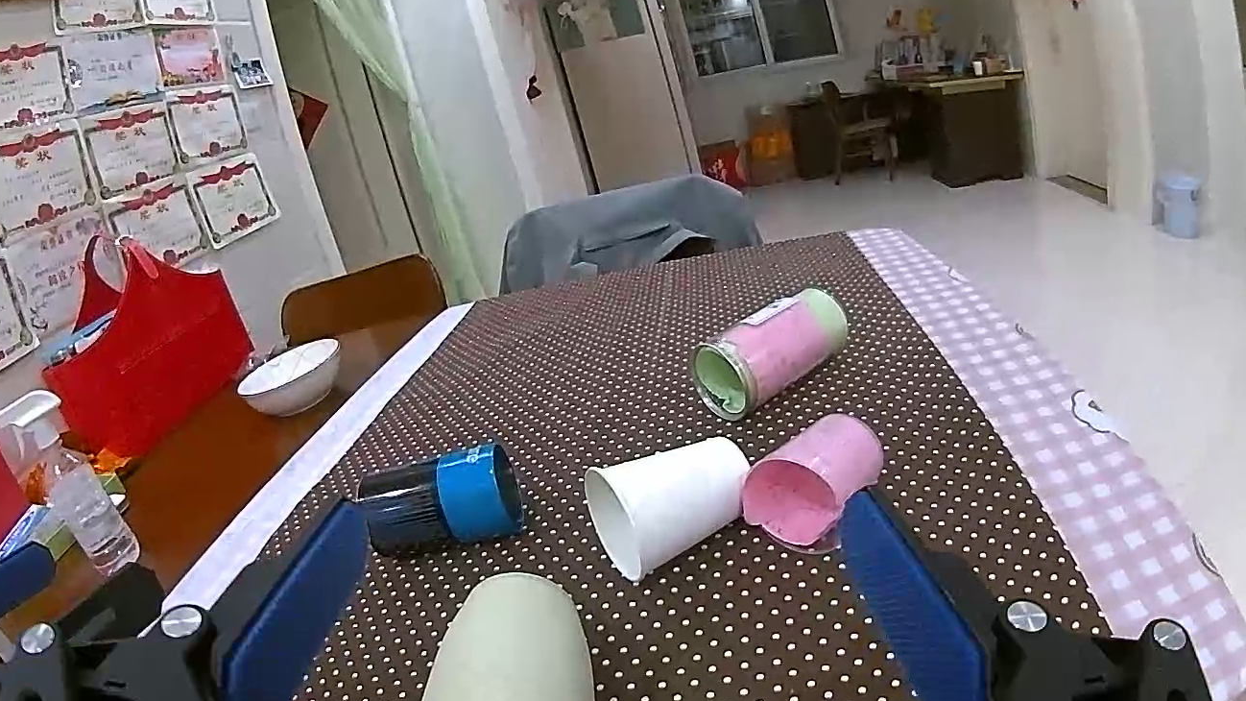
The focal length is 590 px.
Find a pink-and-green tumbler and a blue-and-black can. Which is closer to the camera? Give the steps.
Pink-and-green tumbler: pixel (770, 351), depth ~ 45.0 cm
Blue-and-black can: pixel (448, 500), depth ~ 37.4 cm
Compare the depths: 37.4 < 45.0
Answer: blue-and-black can
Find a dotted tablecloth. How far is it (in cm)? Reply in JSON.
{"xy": [698, 697], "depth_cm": 24.5}
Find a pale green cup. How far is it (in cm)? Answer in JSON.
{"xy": [511, 688], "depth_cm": 19.4}
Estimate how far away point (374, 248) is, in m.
2.537
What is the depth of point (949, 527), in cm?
29.0
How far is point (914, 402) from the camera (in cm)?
40.8
